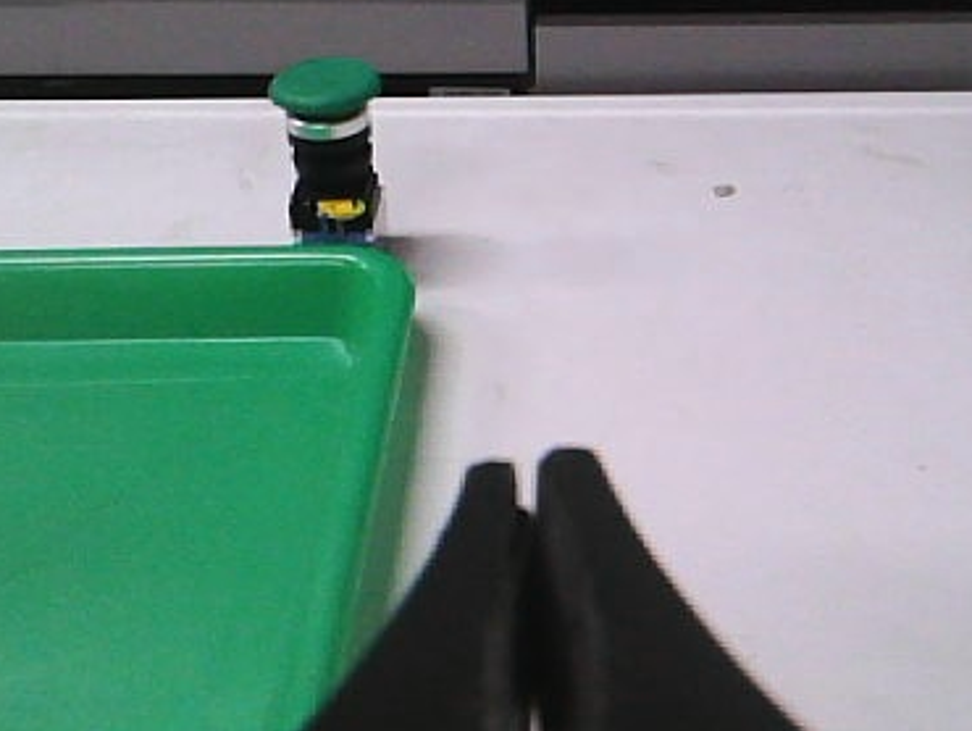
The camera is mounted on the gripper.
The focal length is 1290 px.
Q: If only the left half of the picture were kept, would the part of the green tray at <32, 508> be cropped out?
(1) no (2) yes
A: 1
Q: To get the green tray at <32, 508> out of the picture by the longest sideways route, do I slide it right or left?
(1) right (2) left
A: 1
